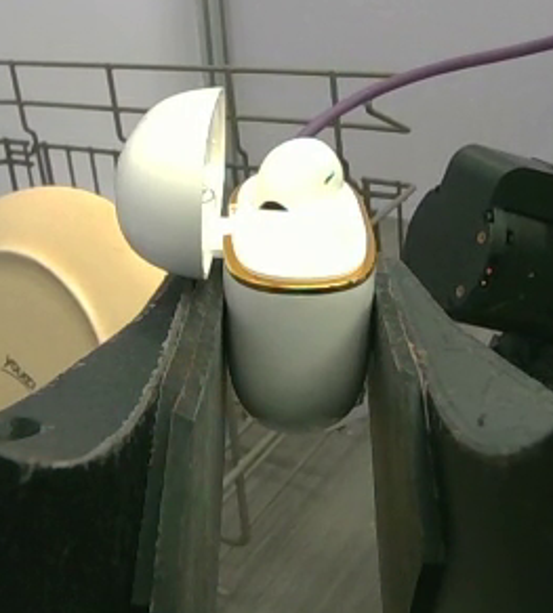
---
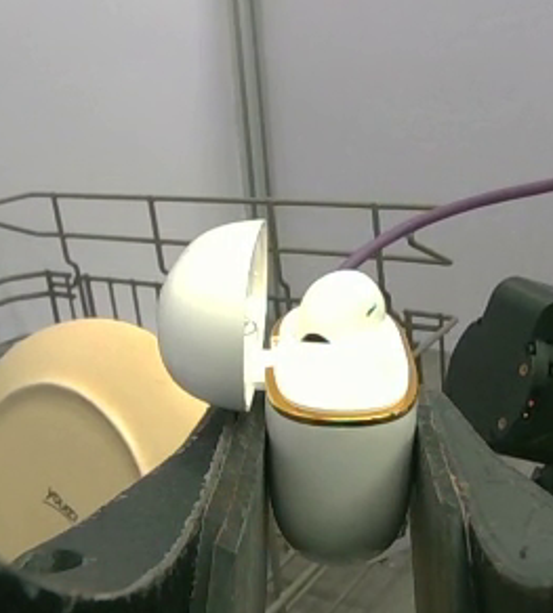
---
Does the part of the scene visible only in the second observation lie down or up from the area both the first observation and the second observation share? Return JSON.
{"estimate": "up"}
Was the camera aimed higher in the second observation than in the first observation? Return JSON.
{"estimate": "yes"}
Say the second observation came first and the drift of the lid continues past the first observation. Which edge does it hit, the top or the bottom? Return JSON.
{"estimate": "the top"}
